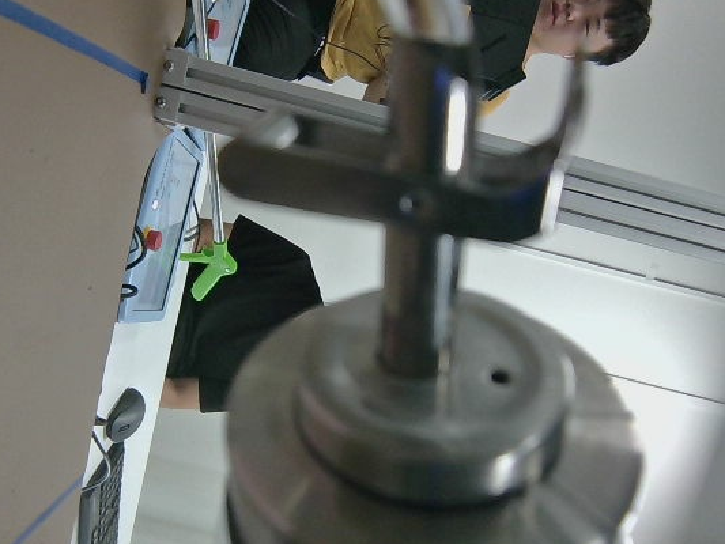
**Question:** Can you tell how far the point at (x=255, y=431) is from the camera in m? A rough figure will do.
**Answer:** About 0.14 meters

**Question:** What's the camera depth reading for the point at (x=324, y=446) in m? A rough figure will do.
**Answer:** About 0.13 meters

**Question:** From the camera's point of view, how much farther is the point at (x=185, y=116) than the point at (x=407, y=416) in m? A rough figure will do.
**Answer:** About 0.44 meters

**Question:** Let me know whether the point at (x=108, y=233) is farther from the camera than 0.3 meters. True or false?
**Answer:** True

**Question:** If I'm looking through this camera, how far away is the point at (x=646, y=244) in m? A rough figure will do.
**Answer:** About 0.59 meters

**Question:** Now find how far the point at (x=108, y=233) is from the point at (x=255, y=431). [m] A rough figure will do.
**Answer:** About 0.46 meters

